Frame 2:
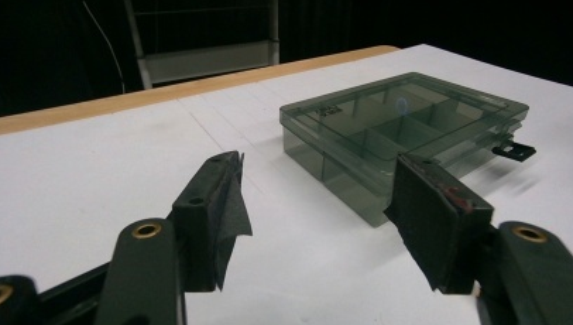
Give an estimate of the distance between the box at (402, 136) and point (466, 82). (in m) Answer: Approximately 0.28 m.
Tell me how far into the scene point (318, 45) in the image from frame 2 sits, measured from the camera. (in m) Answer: Approximately 2.11 m.
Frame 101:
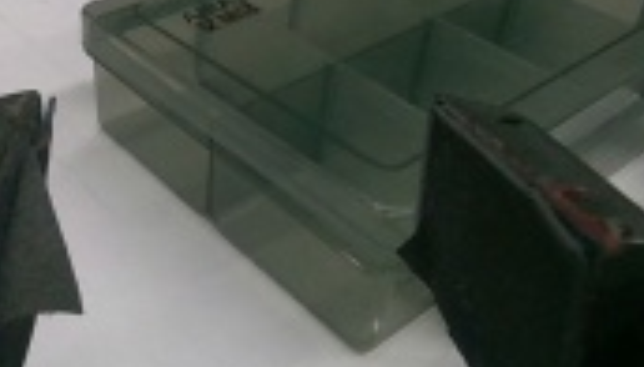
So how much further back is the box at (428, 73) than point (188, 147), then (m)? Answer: Approximately 0.05 m.
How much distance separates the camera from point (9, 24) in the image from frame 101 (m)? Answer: Approximately 0.32 m.
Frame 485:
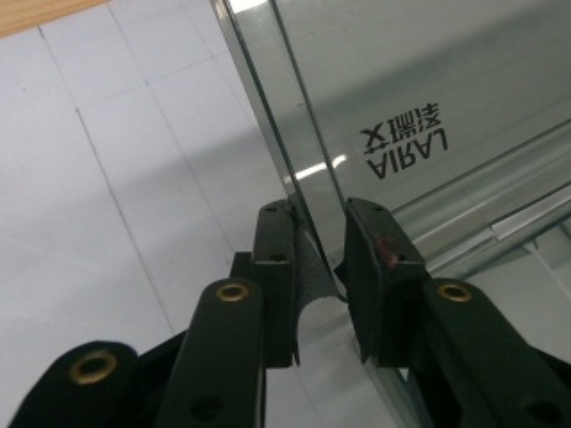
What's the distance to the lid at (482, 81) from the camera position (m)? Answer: Approximately 0.16 m.
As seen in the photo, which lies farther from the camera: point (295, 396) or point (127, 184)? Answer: Point (127, 184).
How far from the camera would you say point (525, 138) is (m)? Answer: Approximately 0.15 m.
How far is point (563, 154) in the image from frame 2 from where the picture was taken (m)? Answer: Approximately 0.32 m.
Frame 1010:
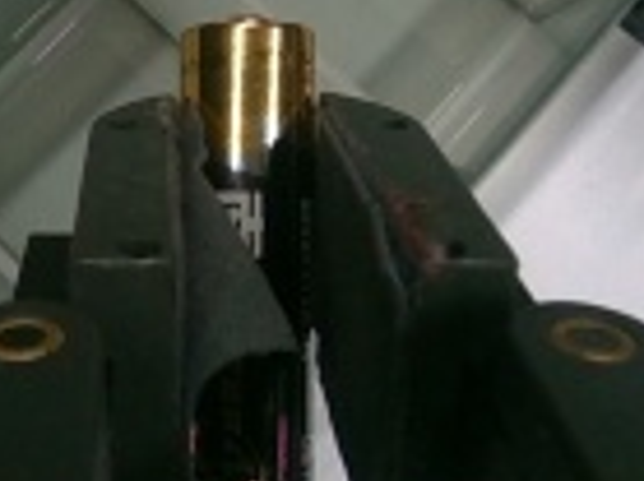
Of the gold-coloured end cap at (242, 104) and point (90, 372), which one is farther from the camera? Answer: The gold-coloured end cap at (242, 104).
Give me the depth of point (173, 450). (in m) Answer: Approximately 0.07 m.
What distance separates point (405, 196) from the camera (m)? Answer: Approximately 0.08 m.
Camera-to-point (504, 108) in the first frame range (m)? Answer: Approximately 0.29 m.
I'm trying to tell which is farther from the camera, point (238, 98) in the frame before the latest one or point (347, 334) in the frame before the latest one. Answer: Point (238, 98) in the frame before the latest one.
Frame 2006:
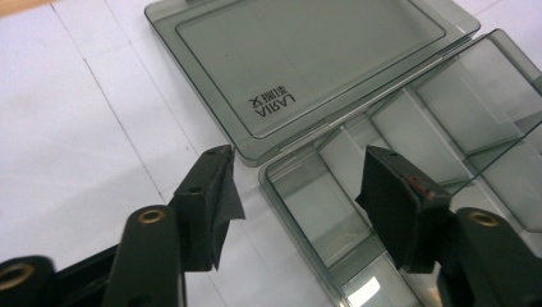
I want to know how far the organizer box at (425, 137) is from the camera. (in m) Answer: Approximately 0.16 m.
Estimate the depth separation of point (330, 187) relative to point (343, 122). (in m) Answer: Approximately 0.03 m.
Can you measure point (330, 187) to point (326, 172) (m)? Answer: Approximately 0.01 m.
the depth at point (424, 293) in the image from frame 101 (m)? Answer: Approximately 0.23 m.
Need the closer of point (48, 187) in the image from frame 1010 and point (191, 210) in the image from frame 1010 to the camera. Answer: Point (191, 210) in the image from frame 1010.
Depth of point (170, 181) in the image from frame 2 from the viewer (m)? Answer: Approximately 0.27 m.
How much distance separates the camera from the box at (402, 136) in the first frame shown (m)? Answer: Approximately 0.29 m.
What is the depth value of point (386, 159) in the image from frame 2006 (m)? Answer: Approximately 0.08 m.
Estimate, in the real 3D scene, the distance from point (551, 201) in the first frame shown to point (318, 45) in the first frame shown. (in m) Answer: Approximately 2.04 m.
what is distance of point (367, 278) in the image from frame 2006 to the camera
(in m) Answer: Approximately 0.17 m.
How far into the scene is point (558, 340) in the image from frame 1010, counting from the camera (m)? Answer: Approximately 0.07 m.
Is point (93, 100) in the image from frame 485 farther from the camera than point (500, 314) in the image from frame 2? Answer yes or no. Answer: Yes.
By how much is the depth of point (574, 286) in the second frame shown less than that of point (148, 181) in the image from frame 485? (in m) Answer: 0.07 m.
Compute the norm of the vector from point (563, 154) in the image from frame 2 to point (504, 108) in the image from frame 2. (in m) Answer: Approximately 0.10 m.
